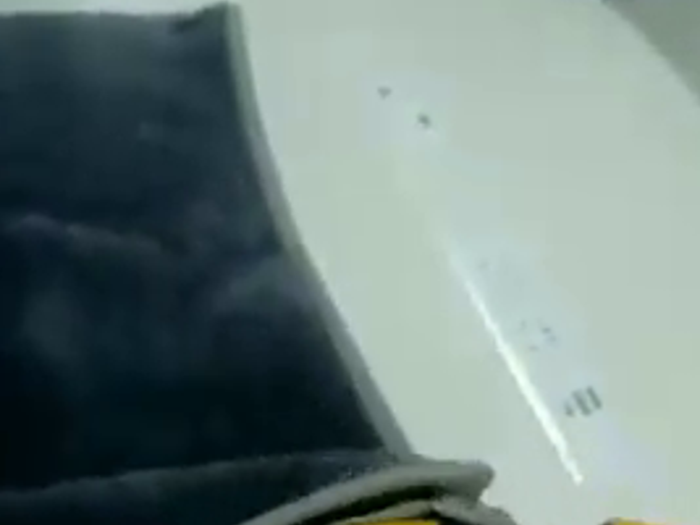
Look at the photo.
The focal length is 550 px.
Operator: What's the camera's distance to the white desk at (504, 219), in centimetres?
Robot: 31.8 cm
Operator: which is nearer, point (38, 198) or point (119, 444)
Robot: point (119, 444)
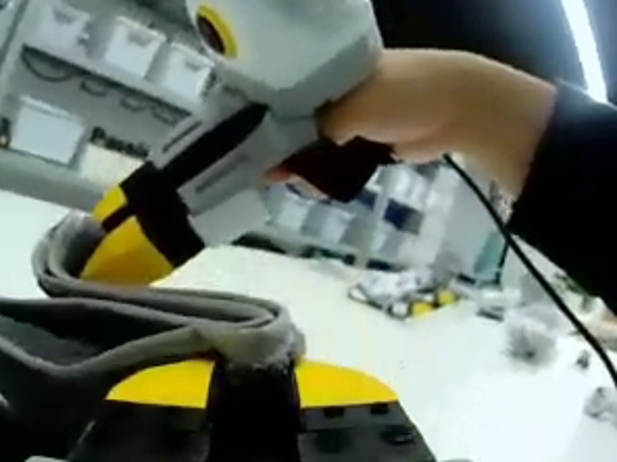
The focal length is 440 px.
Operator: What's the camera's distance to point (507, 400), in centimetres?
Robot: 62.2 cm
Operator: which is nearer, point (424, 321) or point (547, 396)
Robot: point (547, 396)
